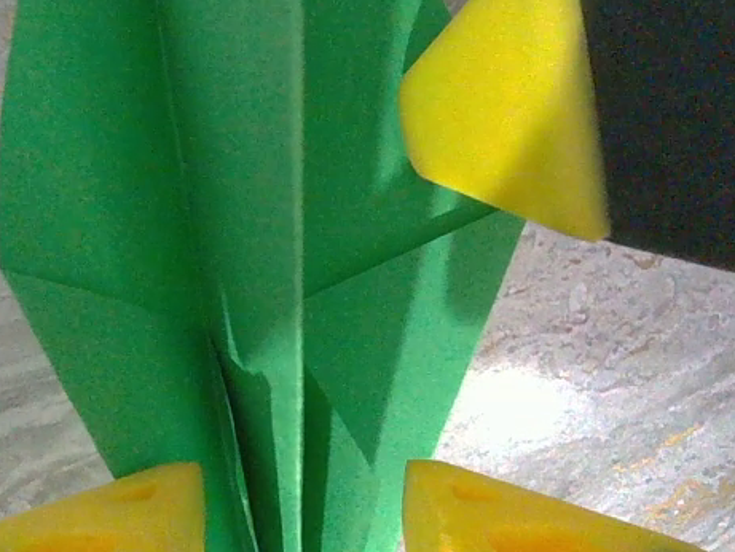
Operator: gap between jaw tips and the green sheet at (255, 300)?
Robot: Estimated at 1.2 in.
